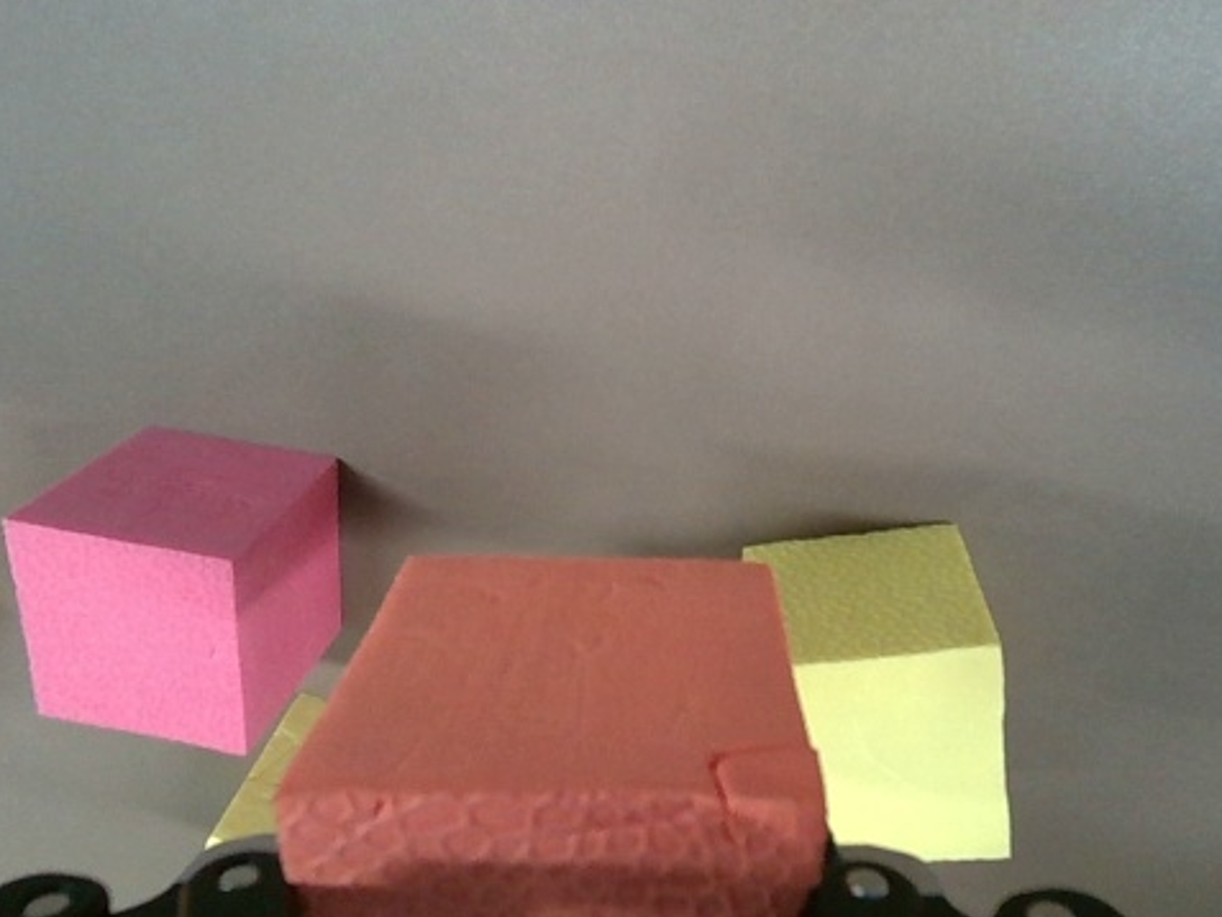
Q1. The deep pink block at pixel column 175, row 572 — how wide is it in reality?
A1. My estimate is 8.7 cm.

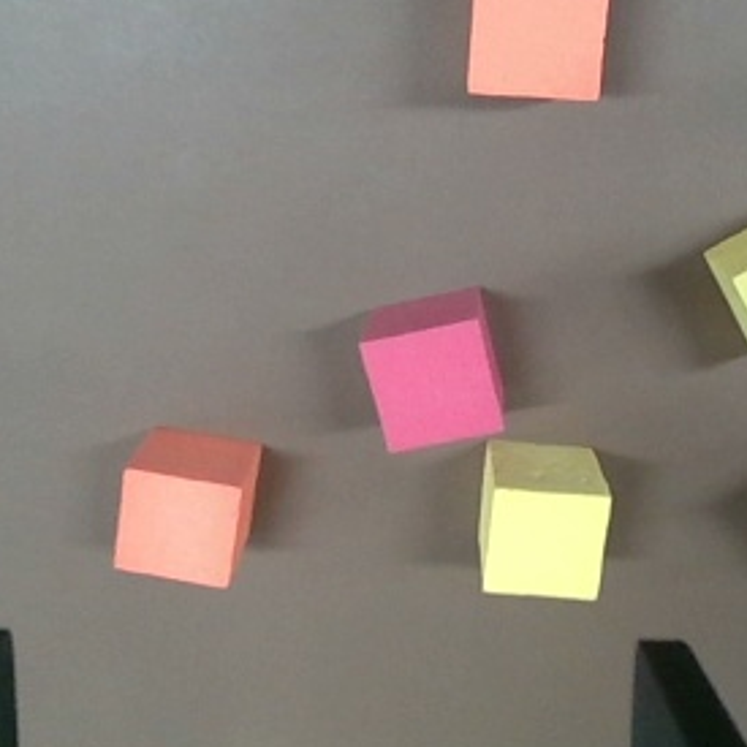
Q2. The orange block at pixel column 186, row 503 — how wide is it in reality?
A2. My estimate is 6.8 cm.

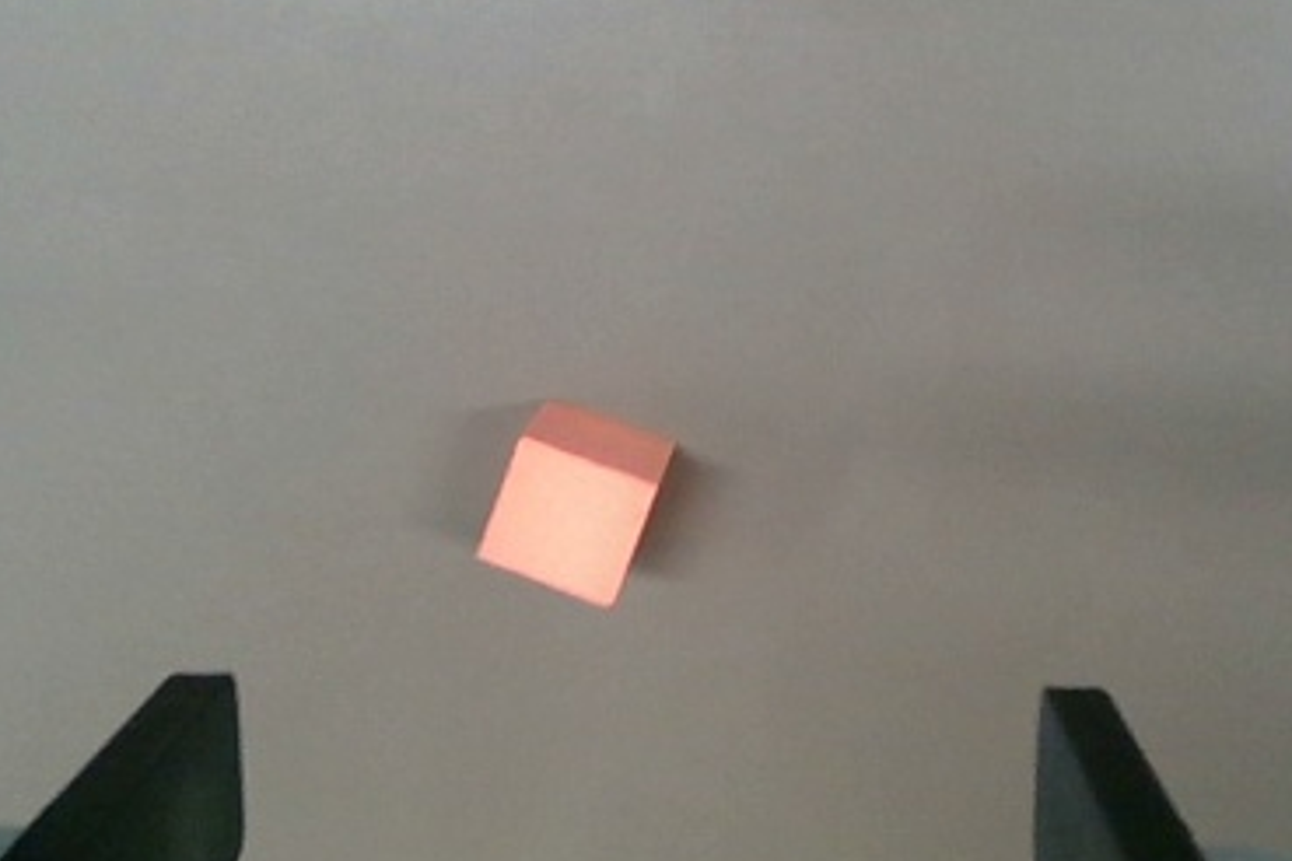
Q3. The orange-red cube at pixel column 586, row 474 — how wide is it in reality?
A3. My estimate is 6.1 cm.

